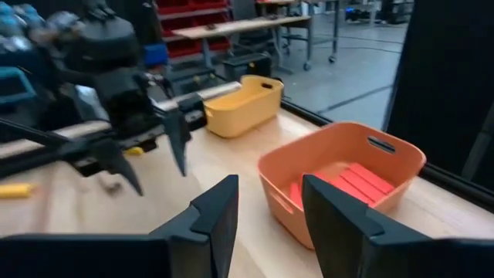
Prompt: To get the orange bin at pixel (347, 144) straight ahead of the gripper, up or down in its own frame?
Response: down

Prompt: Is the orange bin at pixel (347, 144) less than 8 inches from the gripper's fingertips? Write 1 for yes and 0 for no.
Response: 0

